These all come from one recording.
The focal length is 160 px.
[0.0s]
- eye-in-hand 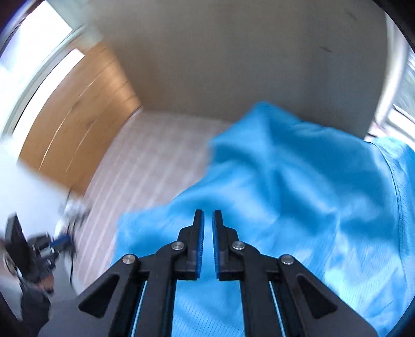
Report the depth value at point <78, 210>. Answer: 363 millimeters
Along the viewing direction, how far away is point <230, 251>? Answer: 71 millimeters
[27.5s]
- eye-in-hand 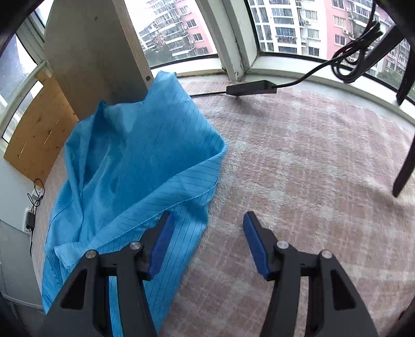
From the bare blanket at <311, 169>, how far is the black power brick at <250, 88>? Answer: 110 millimeters
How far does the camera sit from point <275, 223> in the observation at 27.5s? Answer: 119 millimeters
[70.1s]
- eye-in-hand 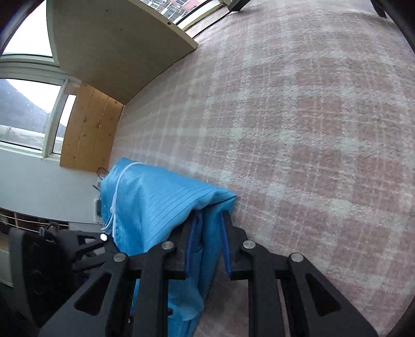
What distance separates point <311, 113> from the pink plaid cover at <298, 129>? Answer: 18 millimeters
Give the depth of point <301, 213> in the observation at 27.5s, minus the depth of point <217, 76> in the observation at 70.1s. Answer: -76 millimeters
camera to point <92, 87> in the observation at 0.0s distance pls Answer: 321 millimeters
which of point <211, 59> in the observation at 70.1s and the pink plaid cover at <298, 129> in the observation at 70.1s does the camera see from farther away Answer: point <211, 59> in the observation at 70.1s
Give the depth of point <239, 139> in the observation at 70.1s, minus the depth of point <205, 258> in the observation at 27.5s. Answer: 30 millimeters
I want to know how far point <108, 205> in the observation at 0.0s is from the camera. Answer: 329 millimeters
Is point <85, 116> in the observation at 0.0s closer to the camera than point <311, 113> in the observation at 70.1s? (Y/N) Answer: N
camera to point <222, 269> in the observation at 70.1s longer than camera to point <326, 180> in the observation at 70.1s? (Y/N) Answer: Y
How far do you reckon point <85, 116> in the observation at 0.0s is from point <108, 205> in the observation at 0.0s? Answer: 263 millimeters
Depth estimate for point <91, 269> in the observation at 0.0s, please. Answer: 275 millimeters
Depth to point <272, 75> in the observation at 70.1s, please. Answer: 130 millimeters
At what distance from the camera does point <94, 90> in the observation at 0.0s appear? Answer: 329 millimeters
